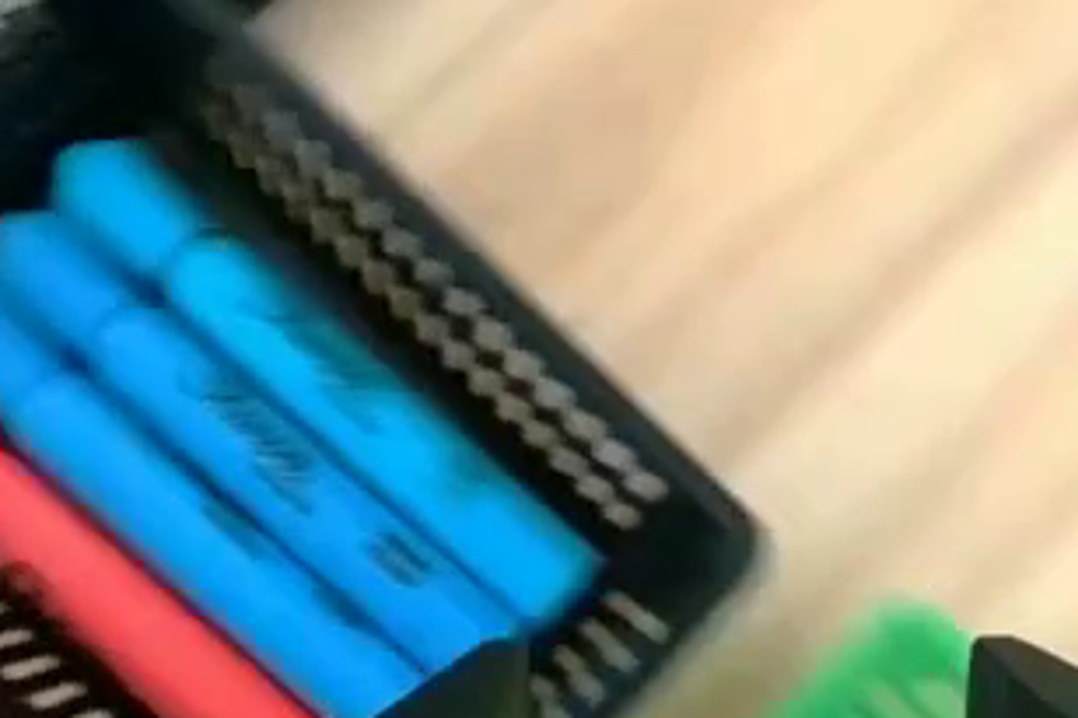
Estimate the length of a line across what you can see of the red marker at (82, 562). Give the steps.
True size ≈ 1.6 cm
Endpoints: (47, 603), (105, 537)
Size in the image = √((105 - 47)² + (603 - 537)²) = 88 px
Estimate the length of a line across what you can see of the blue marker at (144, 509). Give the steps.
True size ≈ 1.6 cm
Endpoints: (121, 536), (179, 471)
Size in the image = √((179 - 121)² + (536 - 471)²) = 87 px
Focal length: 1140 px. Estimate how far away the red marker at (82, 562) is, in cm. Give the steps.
Distance = focal length · true size / size in the image = 1140 · 1.6 / 88 = 20.7 cm
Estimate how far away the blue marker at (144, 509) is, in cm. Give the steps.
Distance = focal length · true size / size in the image = 1140 · 1.6 / 87 = 21.0 cm
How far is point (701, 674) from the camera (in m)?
0.225
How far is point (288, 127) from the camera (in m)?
0.182
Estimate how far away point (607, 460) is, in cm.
18.9
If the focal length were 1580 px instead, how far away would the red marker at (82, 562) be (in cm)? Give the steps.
Distance = focal length · true size / size in the image = 1580 · 1.6 / 88 = 28.7 cm
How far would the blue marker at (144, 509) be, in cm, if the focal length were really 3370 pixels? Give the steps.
Distance = focal length · true size / size in the image = 3370 · 1.6 / 87 = 62.0 cm
